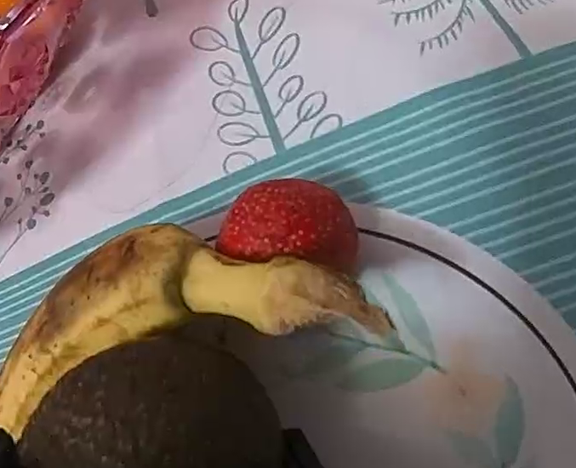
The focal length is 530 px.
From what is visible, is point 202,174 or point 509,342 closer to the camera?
point 509,342

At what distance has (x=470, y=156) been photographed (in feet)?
0.432

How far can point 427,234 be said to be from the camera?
0.129m

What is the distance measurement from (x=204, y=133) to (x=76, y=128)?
0.061m

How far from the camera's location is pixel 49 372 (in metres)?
0.115

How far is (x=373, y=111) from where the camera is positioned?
0.146 metres

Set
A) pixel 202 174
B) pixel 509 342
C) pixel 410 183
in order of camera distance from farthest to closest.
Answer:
pixel 202 174, pixel 410 183, pixel 509 342

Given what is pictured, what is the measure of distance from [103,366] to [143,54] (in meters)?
0.136

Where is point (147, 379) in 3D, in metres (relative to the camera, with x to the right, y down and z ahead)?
(-0.027, 0.028, 0.095)

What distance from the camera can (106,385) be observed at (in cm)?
9.3

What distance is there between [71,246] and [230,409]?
104 millimetres

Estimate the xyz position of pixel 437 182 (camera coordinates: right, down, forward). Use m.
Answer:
(0.040, -0.014, 0.133)

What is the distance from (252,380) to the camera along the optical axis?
108 millimetres

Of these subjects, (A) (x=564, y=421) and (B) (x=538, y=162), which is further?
(B) (x=538, y=162)

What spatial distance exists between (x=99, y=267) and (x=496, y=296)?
0.097m

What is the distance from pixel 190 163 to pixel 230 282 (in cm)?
7.1

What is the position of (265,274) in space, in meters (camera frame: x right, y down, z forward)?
(-0.004, 0.008, 0.100)

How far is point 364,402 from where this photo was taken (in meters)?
0.121

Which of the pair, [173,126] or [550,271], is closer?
[550,271]

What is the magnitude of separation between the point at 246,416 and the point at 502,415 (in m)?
0.060

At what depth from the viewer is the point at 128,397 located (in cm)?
9.1

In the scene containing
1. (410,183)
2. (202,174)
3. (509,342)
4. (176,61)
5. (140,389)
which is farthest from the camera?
(176,61)

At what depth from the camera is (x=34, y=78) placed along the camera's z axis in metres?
0.154
